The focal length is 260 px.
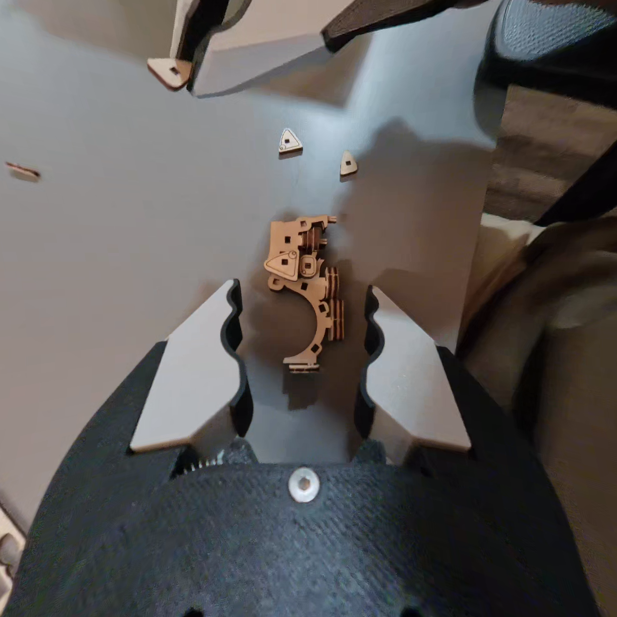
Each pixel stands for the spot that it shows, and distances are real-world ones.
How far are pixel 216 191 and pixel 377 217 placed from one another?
0.356 ft

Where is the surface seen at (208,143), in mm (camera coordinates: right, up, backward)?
(-69, 115, -180)

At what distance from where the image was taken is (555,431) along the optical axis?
0.380 ft

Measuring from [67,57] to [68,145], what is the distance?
0.077 metres

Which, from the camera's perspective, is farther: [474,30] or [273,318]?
[474,30]

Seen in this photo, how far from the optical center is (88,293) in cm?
16.1

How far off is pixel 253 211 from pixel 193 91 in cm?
6.6

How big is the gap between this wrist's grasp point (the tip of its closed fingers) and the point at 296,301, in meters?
0.014

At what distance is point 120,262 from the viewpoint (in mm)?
164

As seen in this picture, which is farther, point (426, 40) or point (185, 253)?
point (426, 40)

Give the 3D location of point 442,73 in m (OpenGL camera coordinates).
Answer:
(0.098, 0.172, -0.189)

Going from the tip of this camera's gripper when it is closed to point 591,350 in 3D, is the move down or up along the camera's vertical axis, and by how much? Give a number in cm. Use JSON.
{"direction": "down", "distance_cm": 3.3}

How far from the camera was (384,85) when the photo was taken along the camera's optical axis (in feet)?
0.616

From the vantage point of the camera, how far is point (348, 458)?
5.56 inches

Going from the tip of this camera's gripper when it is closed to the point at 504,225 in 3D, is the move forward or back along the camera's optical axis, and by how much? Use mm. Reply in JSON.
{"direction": "forward", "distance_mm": 102}

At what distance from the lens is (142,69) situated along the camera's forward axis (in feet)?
0.631

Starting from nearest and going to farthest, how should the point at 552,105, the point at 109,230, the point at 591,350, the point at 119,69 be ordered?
the point at 591,350, the point at 109,230, the point at 119,69, the point at 552,105

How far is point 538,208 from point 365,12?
1244 mm

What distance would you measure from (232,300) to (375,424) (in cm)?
8.1

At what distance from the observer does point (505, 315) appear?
162mm

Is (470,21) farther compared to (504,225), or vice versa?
(504,225)

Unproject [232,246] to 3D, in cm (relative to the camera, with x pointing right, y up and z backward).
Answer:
(-4.8, 3.9, -16.6)

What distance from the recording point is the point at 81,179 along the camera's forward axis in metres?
0.175

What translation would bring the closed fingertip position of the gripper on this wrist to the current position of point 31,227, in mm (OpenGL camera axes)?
(-181, 39, -16)

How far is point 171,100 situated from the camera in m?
0.187

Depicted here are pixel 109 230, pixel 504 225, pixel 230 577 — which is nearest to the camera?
pixel 230 577

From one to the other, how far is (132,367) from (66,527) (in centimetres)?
12.0
